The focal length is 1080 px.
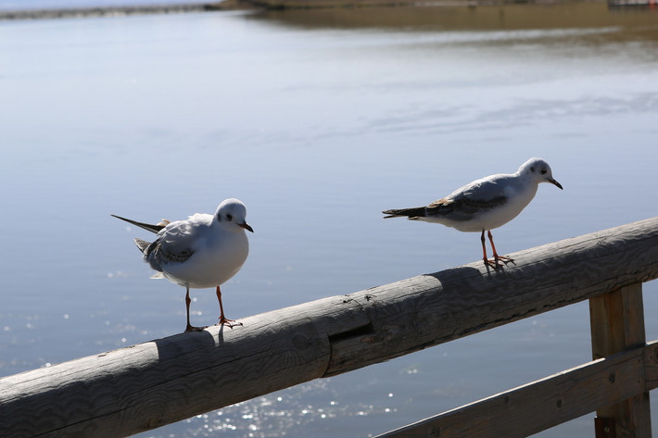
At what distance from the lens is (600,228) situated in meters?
13.5

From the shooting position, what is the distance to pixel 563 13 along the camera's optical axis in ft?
253

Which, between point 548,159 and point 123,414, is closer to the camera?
point 123,414

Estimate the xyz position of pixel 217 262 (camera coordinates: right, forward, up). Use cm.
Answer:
(-34, 328, -13)

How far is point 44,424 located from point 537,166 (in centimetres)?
230

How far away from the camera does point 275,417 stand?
834 cm

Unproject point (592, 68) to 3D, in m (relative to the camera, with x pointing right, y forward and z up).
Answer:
(8.52, 34.75, 4.85)

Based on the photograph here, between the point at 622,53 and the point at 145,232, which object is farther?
the point at 622,53

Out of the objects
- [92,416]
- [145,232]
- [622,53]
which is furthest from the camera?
[622,53]

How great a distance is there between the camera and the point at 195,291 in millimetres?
11853

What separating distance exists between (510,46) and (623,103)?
69.9 ft

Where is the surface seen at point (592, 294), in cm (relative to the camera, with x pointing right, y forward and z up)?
(85, 349, -24)

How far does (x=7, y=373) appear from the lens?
29.8 ft

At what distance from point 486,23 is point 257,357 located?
68351 mm

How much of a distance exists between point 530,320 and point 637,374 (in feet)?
21.1

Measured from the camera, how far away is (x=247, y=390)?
9.01 ft

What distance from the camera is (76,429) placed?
243cm

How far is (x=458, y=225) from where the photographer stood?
13.0 ft

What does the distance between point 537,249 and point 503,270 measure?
191 millimetres

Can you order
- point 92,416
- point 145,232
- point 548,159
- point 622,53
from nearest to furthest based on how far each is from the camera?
point 92,416, point 145,232, point 548,159, point 622,53

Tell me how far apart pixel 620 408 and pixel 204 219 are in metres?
1.54

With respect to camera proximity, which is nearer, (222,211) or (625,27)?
(222,211)

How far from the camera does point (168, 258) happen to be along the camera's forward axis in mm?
3448
